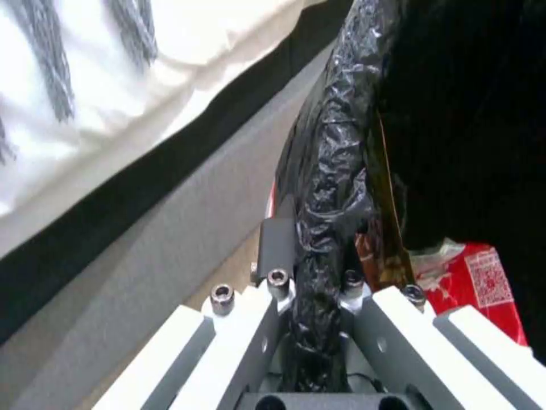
Say which is more distant from the camera: the spot at pixel (119,347) or the spot at pixel (65,64).
spot at pixel (119,347)
Say which is more distant from the camera: the spot at pixel (218,52) or the spot at pixel (486,28).
spot at pixel (218,52)
Say which is more distant from the camera: the spot at pixel (49,35) or the spot at pixel (65,276).
spot at pixel (65,276)
Compute the depth of the spot at pixel (50,332) in camera coordinates. In meters, please.
0.350
